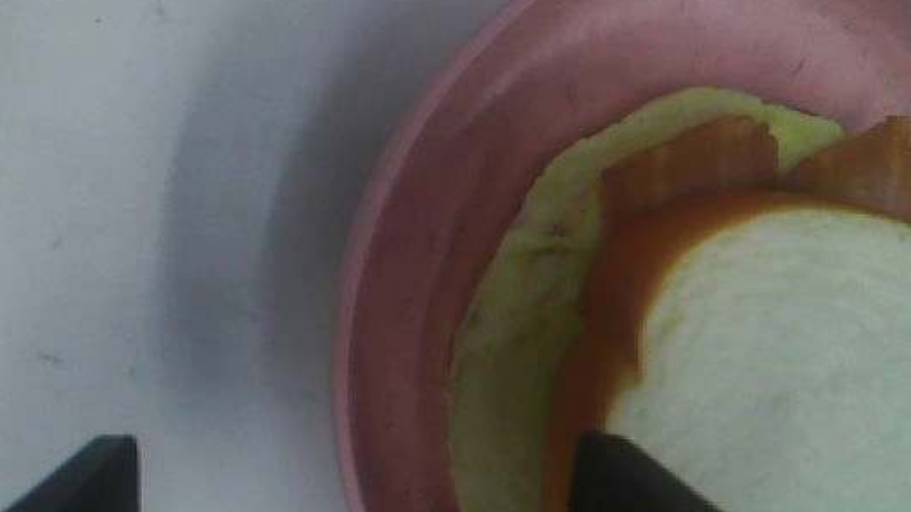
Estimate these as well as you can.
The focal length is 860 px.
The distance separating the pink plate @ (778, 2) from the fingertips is 17.2 centimetres.
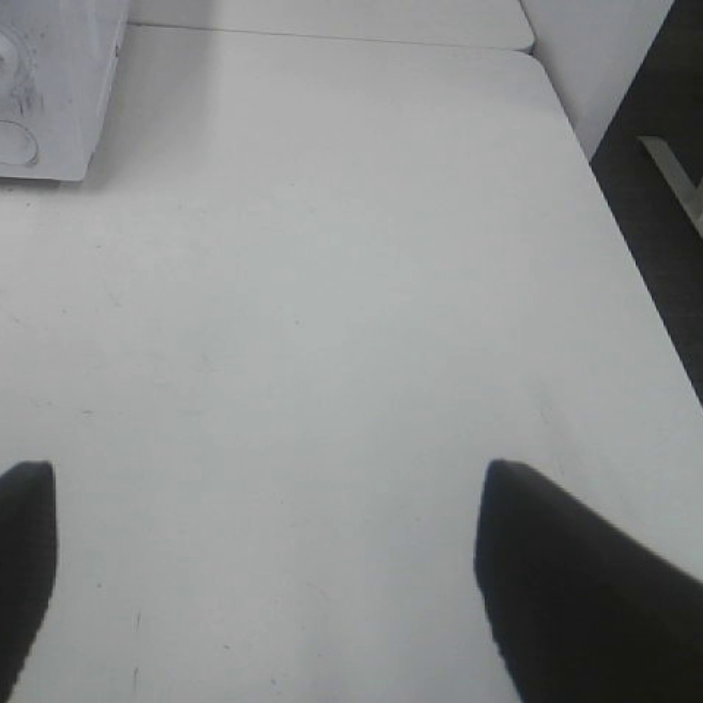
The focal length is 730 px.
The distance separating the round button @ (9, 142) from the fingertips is 42.7 centimetres.
